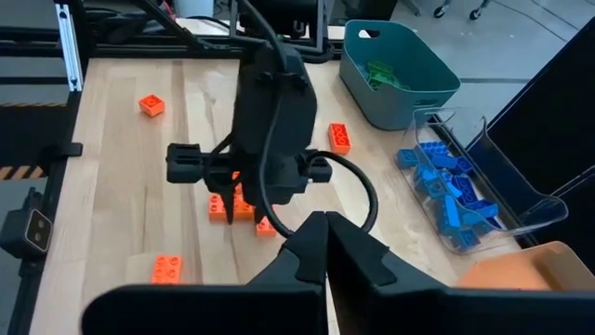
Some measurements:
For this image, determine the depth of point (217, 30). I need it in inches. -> 31in
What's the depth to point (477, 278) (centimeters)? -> 44cm
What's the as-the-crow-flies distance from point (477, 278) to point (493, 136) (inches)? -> 58in
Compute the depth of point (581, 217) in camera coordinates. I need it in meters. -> 1.23m
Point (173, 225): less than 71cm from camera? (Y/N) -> Y
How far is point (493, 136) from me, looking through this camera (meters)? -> 1.64m
